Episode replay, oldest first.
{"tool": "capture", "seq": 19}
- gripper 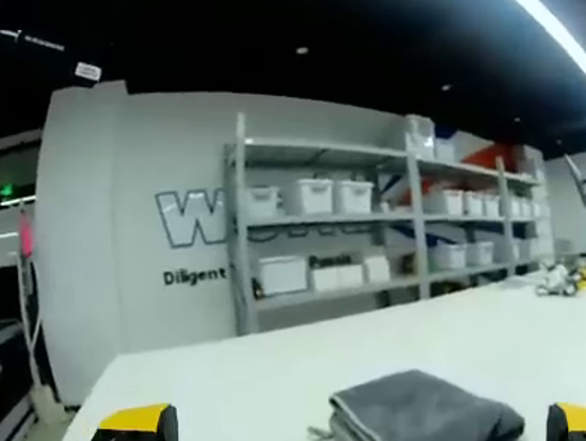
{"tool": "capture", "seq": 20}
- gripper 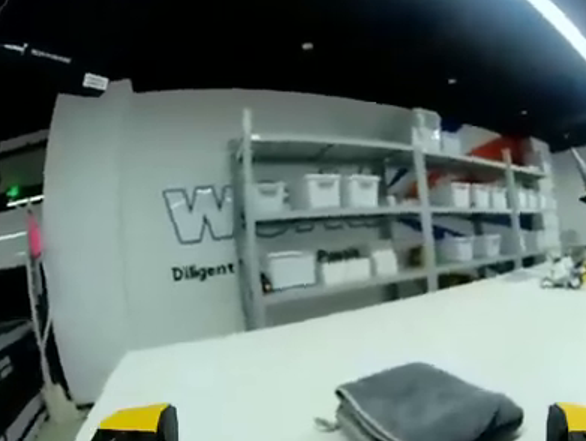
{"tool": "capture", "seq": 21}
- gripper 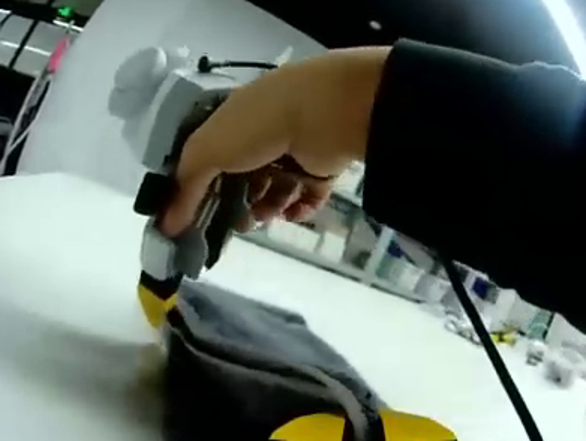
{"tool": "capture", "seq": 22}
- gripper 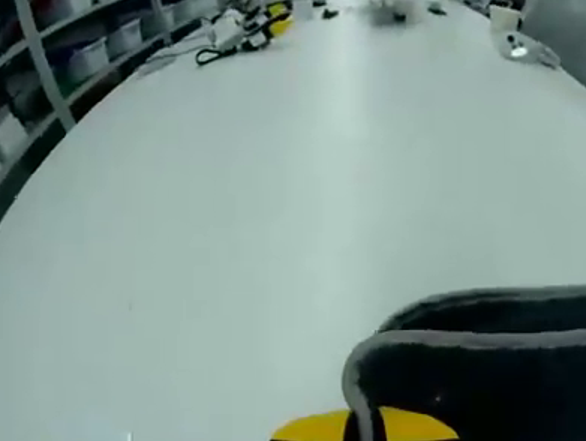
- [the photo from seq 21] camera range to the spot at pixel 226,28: 8 ft
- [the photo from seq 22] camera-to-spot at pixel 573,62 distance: 2 ft
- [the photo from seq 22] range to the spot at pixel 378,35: 2 ft
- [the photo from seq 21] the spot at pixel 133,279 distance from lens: 1 ft
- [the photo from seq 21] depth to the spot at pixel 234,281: 2 ft
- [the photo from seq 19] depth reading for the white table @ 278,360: 2 ft
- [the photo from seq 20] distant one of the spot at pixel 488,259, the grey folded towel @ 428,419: The spot at pixel 488,259
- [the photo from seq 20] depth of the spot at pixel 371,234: 10 ft
